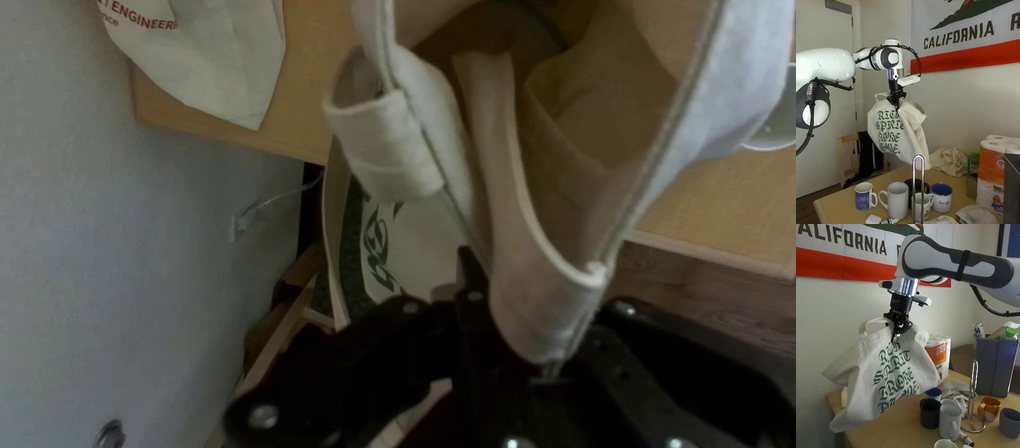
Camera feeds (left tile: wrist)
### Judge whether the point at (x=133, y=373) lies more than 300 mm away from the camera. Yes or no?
yes

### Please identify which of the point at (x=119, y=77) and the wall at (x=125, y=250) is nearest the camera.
The point at (x=119, y=77) is nearer the lens.

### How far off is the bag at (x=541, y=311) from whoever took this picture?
The depth is 94 mm.

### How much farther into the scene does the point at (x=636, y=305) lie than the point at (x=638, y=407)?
It's 42 mm farther away.

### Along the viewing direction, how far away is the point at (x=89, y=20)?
It's about 555 mm away.

